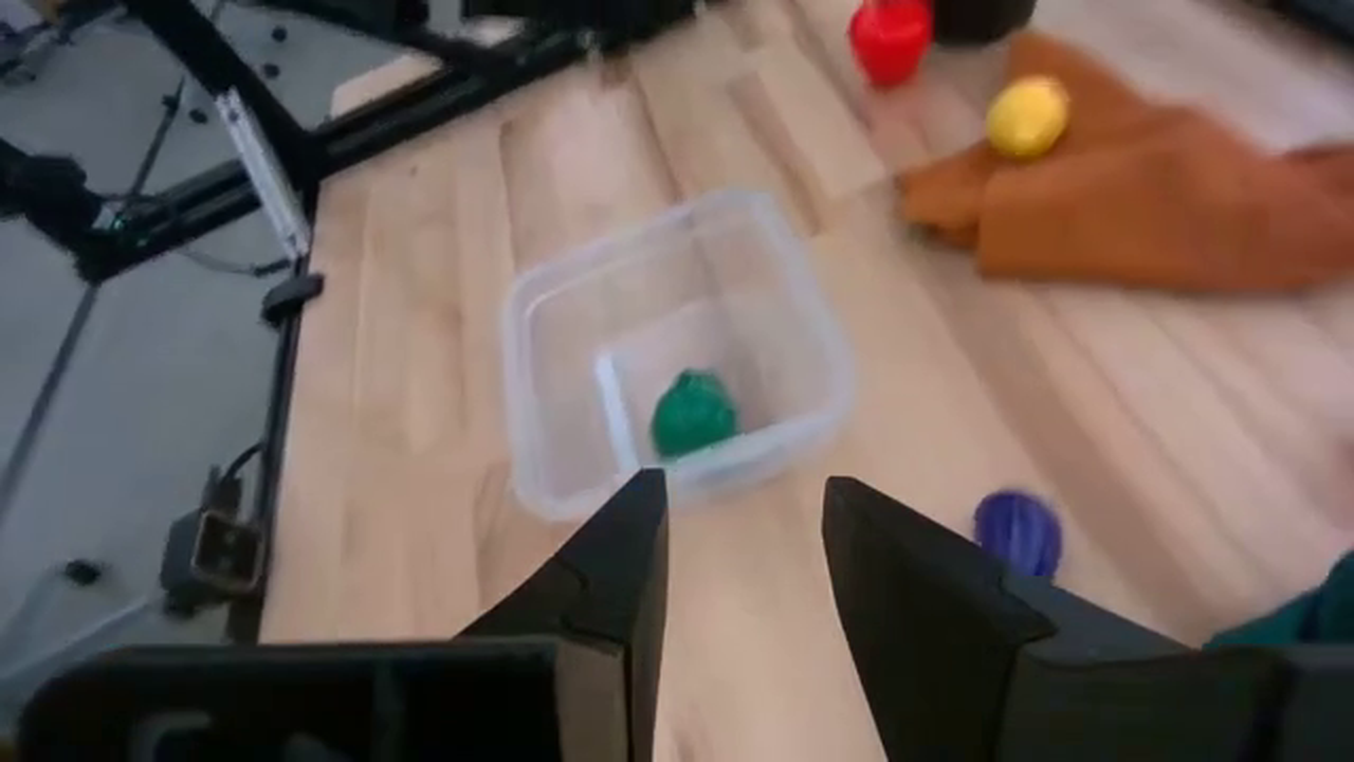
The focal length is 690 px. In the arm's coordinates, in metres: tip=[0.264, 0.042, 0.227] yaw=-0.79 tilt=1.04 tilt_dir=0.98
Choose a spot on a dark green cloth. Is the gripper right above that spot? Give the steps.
Dark green cloth: pixel (1314, 621)
Going straight down, the gripper lands at: (883, 752)
Offset right in the picture ≈ 0.152 m
Offset up in the picture ≈ 0.025 m
Picture right, in the arm's axes = (cos(yaw), sin(yaw)) = (cos(-0.79), sin(-0.79)) = (0.704, -0.710)
Picture up, in the arm's axes = (-sin(yaw), cos(yaw)) = (0.710, 0.704)
Move = offset right × picture right + offset up × picture up = 0.152 × (0.704, -0.710) + 0.025 × (0.710, 0.704) = (0.125, -0.090) m
Goal = tip + move = (0.264, 0.042) + (0.125, -0.090) = (0.389, -0.048) m
Length of the move = √(0.125² + (-0.090)²) = 0.154 m
Lined up (within 0.02 m)? 0.154 ≥ 0.02, so no
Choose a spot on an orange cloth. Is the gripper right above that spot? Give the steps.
Orange cloth: pixel (1154, 204)
Going straight down, the gripper lands at: (883, 752)
Offset right in the picture ≈ 0.180 m
Offset up in the picture ≈ 0.231 m
Picture right, in the arm's axes = (cos(yaw), sin(yaw)) = (cos(-0.79), sin(-0.79)) = (0.704, -0.710)
Picture up, in the arm's axes = (-sin(yaw), cos(yaw)) = (0.710, 0.704)
Move = offset right × picture right + offset up × picture up = 0.180 × (0.704, -0.710) + 0.231 × (0.710, 0.704) = (0.291, 0.035) m
Goal = tip + move = (0.264, 0.042) + (0.291, 0.035) = (0.555, 0.077) m
Length of the move = √(0.291² + 0.035²) = 0.293 m
Lined up (within 0.02 m)? 0.293 ≥ 0.02, so no
